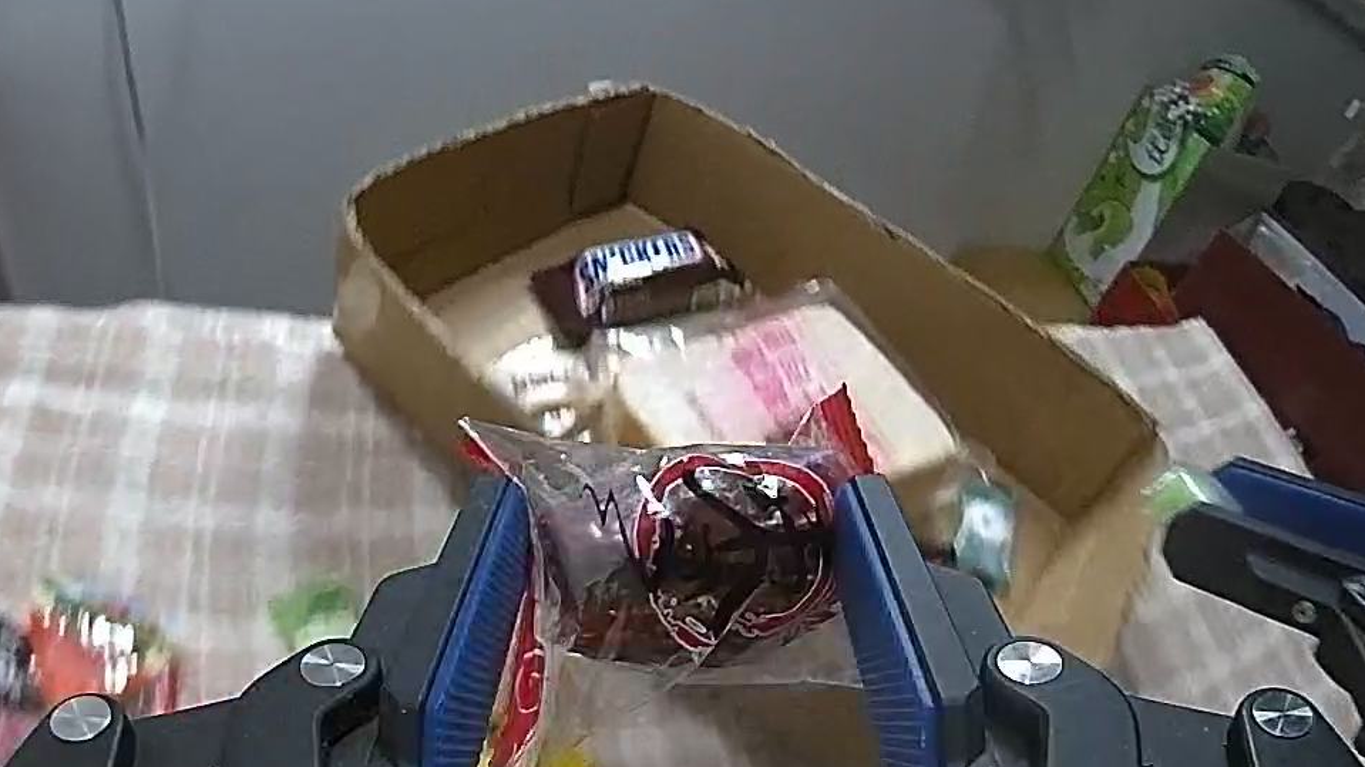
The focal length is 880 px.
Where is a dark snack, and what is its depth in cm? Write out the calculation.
Position in the image: (669, 272)
Opposite edges: (543, 308), (721, 257)
Size in pixels = sqrt((721 - 543)^2 + (308 - 257)^2) = 185 px
Physical size ≈ 7.1 cm
Depth = focal length * physical size / size in pixels = 880 * 7.1 / 185 = 33.8 cm
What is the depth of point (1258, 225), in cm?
80.7
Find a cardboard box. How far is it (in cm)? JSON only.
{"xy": [449, 234], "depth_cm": 30.8}
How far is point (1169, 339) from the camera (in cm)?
44.9
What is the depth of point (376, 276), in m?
0.235
